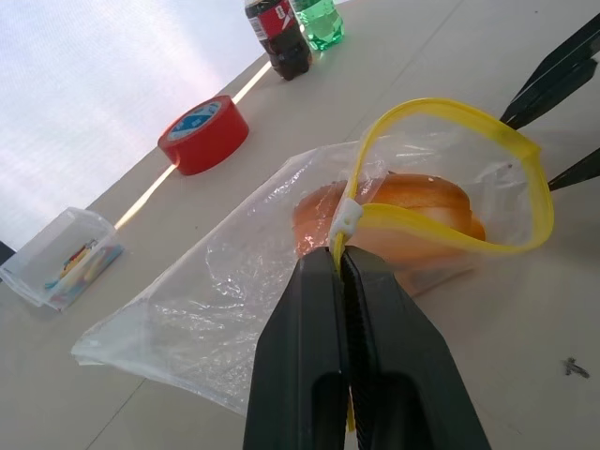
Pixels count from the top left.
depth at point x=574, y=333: 5.7 in
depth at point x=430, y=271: 7.3 in
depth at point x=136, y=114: 30.3 in
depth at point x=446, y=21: 17.1 in
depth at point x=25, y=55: 24.5 in
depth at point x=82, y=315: 13.4 in
